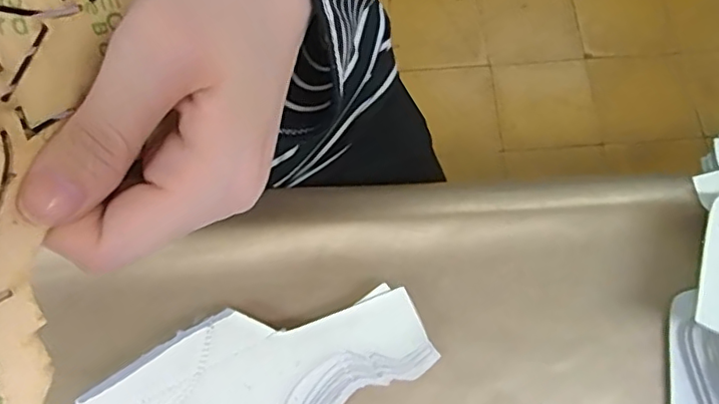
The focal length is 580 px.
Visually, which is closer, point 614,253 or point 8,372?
point 8,372

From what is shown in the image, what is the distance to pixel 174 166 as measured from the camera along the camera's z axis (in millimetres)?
161

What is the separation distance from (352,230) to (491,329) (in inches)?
3.70

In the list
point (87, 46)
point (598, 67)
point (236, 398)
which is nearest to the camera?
point (87, 46)

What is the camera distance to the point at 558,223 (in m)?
0.330

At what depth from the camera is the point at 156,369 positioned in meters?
0.285

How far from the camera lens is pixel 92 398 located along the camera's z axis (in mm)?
277

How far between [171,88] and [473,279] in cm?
21.2

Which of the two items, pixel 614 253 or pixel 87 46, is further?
pixel 614 253

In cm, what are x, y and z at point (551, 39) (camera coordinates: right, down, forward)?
(39.6, -33.4, 118.9)

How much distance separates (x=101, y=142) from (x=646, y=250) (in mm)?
286

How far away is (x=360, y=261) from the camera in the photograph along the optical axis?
1.058ft

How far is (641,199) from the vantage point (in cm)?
33.0

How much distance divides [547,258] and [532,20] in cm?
101.2

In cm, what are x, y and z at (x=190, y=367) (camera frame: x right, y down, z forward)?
(-8.2, 8.1, 28.7)

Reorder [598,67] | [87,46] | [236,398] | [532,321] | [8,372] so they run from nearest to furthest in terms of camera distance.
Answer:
[8,372]
[87,46]
[236,398]
[532,321]
[598,67]

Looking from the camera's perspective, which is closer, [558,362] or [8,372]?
[8,372]

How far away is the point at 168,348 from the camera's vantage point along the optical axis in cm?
29.0

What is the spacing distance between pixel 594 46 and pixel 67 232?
3.939 ft

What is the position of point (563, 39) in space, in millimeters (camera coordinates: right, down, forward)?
(420, -333, 1185)

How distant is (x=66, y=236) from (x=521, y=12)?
120.6cm

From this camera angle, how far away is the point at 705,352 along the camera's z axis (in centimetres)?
28.3

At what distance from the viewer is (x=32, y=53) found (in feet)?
0.510
